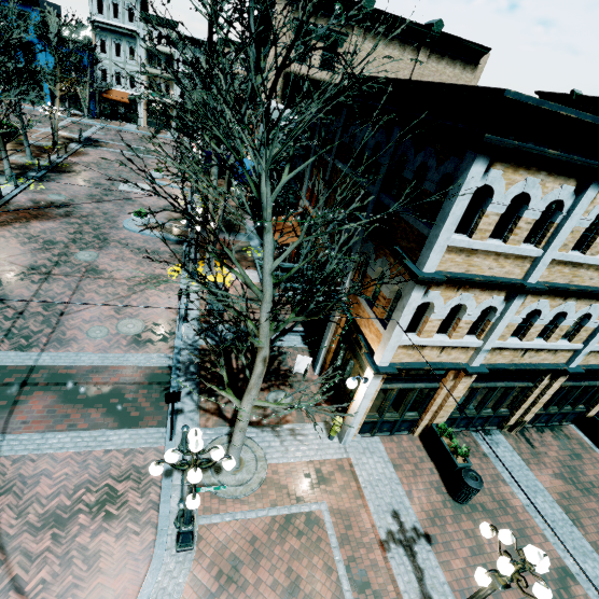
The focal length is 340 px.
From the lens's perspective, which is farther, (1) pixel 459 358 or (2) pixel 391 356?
(1) pixel 459 358

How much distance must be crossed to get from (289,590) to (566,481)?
1010 centimetres

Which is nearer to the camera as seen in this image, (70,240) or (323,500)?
(323,500)

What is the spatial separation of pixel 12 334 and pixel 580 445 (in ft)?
68.9

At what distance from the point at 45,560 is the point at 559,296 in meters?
13.5

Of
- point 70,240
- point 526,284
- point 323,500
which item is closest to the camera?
point 526,284

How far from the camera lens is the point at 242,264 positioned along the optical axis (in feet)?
63.3

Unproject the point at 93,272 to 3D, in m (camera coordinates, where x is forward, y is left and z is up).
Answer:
(15.64, 9.55, 1.27)

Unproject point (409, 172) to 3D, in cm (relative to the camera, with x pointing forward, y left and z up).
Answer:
(849, -269, 310)

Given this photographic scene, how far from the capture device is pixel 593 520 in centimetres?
1076

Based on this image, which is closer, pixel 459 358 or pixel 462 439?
pixel 459 358

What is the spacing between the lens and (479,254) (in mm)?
7938

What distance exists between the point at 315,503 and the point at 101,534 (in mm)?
5041

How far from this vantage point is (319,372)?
13.2 metres

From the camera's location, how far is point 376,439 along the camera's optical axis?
11349 mm

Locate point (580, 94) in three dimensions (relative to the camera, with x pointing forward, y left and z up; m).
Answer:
(41.97, -33.41, 24.49)

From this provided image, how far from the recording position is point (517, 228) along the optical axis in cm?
776

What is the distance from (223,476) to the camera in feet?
29.9

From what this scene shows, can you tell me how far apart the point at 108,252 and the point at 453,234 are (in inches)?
644

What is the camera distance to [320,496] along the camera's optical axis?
9351mm

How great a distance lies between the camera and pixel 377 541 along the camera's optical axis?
875cm

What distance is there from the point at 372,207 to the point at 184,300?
936 cm

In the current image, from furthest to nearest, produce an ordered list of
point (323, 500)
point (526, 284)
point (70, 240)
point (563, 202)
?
point (70, 240), point (323, 500), point (526, 284), point (563, 202)
